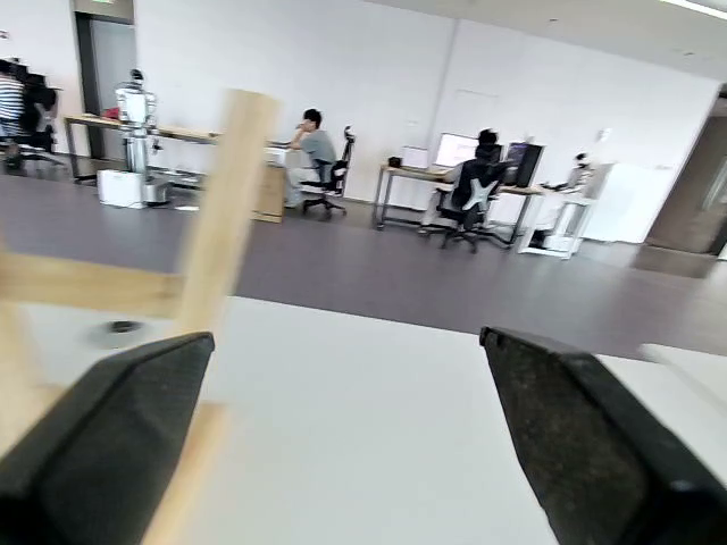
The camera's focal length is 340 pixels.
Prompt: Compute the depth of the point at (191, 367) in camera coordinates. Round it.
Response: Somewhere near 0.09 meters.

Prompt: please estimate depth for the point at (183, 337)
Round it.
Response: 0.09 meters or so.

Prompt: 0.03 meters: is the point at (109, 378) farther than that from the camera?
Response: Yes.

Prompt: How far from the point at (191, 367) is the point at (574, 376)? Round it.
Response: Somewhere around 0.09 meters.

Prompt: If I drew a straight line from the point at (571, 441) to the point at (183, 337), how long would it be? Round it.
Response: 0.09 meters or so.

